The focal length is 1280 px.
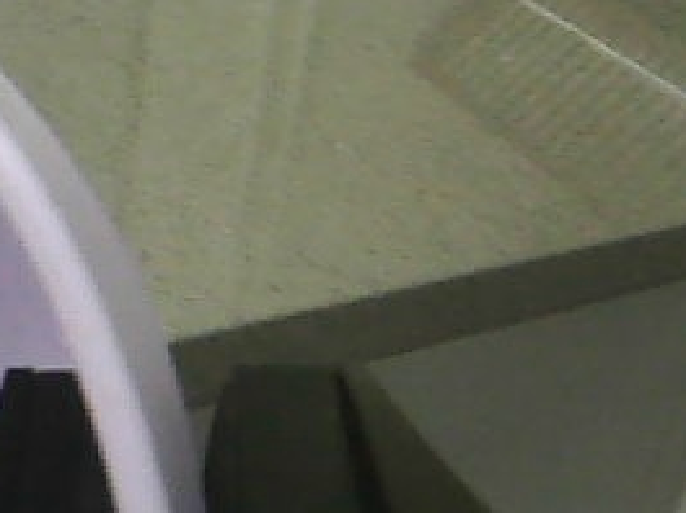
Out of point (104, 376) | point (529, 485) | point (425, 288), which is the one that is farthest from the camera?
point (529, 485)

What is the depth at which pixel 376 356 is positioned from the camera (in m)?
0.644

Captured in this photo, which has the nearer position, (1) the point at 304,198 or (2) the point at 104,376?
(2) the point at 104,376

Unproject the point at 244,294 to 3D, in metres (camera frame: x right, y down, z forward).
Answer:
(-0.046, 0.018, 0.611)

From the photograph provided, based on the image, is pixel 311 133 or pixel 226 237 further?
pixel 311 133

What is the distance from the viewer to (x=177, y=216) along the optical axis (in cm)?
65.4

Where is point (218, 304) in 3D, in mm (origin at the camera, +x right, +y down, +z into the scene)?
(-58, 23, 600)

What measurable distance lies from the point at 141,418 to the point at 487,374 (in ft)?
2.067

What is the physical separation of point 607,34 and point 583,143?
16.1cm

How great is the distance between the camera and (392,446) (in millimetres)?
102

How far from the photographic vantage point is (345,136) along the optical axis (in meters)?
0.753

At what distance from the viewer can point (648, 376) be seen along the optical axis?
79.3 centimetres

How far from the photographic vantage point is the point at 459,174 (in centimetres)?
73.5

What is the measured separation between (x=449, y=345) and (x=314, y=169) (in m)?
0.121

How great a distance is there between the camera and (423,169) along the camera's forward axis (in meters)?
0.734

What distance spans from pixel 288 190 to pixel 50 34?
0.712 feet

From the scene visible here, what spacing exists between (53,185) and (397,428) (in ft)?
0.114

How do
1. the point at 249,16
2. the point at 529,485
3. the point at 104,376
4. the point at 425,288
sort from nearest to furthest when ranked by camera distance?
the point at 104,376, the point at 425,288, the point at 529,485, the point at 249,16

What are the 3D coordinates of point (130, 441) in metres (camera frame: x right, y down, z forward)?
(-0.014, 0.012, 0.086)

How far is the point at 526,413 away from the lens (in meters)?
0.749

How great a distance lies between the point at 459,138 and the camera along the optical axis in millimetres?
773

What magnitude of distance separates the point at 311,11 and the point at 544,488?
13.67 inches

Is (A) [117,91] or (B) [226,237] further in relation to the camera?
(A) [117,91]
